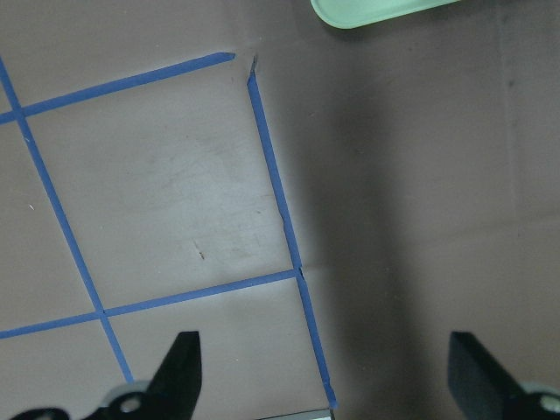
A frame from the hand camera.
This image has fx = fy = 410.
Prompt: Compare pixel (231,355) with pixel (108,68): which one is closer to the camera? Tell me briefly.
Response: Should be pixel (108,68).

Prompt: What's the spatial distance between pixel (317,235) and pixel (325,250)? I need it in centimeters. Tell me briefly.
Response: Best guess: 2.0 cm.

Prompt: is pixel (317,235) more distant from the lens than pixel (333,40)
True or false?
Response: True.

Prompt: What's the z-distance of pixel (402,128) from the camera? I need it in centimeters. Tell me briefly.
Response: Maybe 41.3 cm.

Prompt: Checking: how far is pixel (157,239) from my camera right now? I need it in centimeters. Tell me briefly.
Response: Looks like 45.5 cm.

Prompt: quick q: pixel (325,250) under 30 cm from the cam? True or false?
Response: False.

